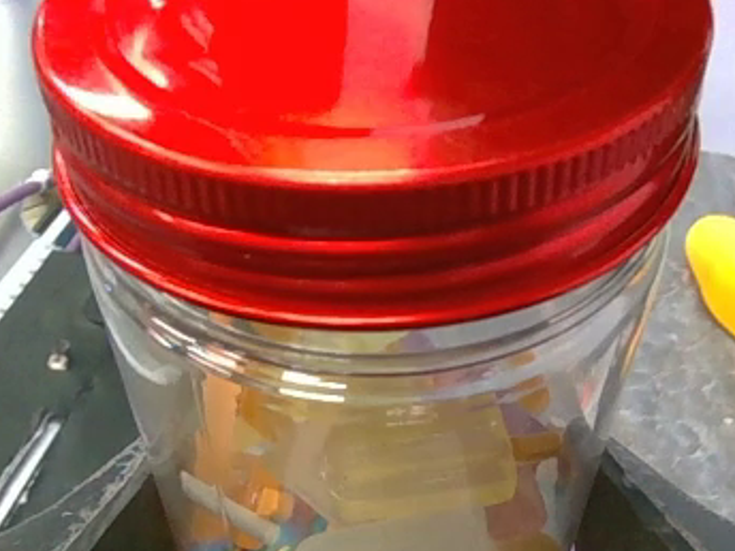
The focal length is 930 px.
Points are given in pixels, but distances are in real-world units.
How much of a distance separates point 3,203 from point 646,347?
1.137 feet

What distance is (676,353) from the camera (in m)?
0.482

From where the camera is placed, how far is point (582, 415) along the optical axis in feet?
0.299

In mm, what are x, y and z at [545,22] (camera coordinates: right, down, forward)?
(15, -21, 80)

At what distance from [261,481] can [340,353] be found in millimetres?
22

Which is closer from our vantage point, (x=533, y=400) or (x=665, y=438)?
(x=533, y=400)

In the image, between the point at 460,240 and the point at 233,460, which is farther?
the point at 233,460

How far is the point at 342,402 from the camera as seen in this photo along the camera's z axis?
0.080 meters

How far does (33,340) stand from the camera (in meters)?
0.421

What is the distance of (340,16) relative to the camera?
3.20 inches

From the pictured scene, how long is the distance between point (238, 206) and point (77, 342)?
37.9 cm

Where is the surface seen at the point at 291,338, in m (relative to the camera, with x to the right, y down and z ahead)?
(-0.006, 0.005, 0.075)

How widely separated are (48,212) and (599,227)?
1.555 feet

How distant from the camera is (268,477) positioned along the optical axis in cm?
9.0

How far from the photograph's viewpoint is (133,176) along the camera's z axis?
7.0 centimetres

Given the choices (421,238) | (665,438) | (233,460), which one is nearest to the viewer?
(421,238)

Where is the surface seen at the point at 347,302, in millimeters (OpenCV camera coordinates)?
(-2, 2, 71)

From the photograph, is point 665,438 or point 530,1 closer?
point 530,1

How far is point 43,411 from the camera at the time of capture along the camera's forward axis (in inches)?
15.30

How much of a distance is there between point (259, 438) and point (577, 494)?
0.134 feet

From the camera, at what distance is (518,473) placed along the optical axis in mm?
91

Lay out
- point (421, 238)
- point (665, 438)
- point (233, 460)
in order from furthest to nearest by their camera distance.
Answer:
point (665, 438) > point (233, 460) > point (421, 238)
